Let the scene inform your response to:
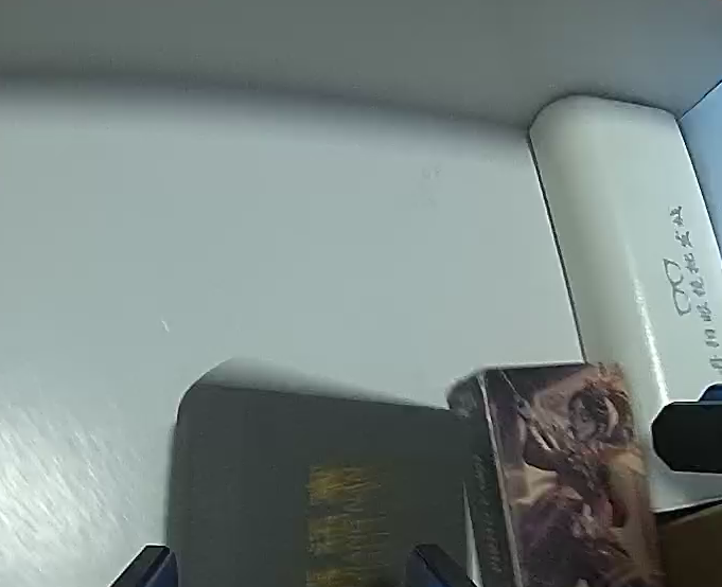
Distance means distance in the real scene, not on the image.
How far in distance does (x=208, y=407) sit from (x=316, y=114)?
0.142 metres

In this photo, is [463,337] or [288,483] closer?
[288,483]

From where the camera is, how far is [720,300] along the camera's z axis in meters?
0.282

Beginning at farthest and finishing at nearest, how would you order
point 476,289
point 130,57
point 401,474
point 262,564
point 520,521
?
point 476,289, point 130,57, point 520,521, point 401,474, point 262,564

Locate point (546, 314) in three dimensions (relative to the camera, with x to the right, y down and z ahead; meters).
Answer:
(0.068, 0.007, 0.287)

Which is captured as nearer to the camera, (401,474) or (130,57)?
(401,474)

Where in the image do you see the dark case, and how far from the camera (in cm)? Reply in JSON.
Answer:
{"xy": [315, 517], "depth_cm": 17.5}

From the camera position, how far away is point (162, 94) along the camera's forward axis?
26.0cm

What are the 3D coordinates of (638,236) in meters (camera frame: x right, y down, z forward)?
(0.103, -0.023, 0.283)

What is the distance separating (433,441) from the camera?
19.7 cm

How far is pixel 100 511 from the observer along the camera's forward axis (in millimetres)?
203

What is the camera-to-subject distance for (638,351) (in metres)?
0.268

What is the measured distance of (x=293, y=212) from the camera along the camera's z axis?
0.263m

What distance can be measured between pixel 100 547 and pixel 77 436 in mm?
32

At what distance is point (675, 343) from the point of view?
26.9 centimetres

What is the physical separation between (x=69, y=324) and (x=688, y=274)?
21.7 cm

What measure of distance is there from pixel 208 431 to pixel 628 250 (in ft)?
0.582

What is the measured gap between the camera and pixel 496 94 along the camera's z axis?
11.63 inches
